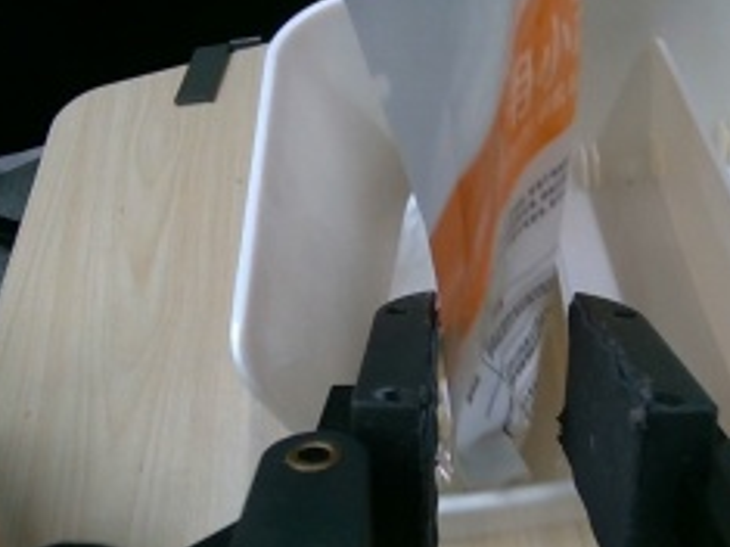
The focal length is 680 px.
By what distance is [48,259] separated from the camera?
1.043 feet

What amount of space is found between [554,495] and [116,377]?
0.18 metres

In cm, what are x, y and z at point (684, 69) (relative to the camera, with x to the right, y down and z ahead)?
(10.6, -6.8, 21.6)

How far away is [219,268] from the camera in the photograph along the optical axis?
0.28 m

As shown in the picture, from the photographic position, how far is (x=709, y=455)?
6.8cm

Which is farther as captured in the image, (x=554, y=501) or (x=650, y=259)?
(x=650, y=259)

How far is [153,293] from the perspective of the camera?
28.7 centimetres

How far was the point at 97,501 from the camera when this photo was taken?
23.6cm

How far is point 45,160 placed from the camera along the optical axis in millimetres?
364

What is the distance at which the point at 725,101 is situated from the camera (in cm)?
22.5

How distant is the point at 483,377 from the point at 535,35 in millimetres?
74

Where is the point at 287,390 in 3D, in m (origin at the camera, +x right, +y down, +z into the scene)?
(-0.017, 0.026, 0.150)

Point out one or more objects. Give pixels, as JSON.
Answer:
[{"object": "packet", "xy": [486, 237]}]

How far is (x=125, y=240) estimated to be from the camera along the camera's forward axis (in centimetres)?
31.1

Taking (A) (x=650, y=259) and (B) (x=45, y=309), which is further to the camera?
(B) (x=45, y=309)

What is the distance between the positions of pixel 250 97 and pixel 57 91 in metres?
0.99

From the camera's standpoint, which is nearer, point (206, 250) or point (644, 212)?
point (644, 212)
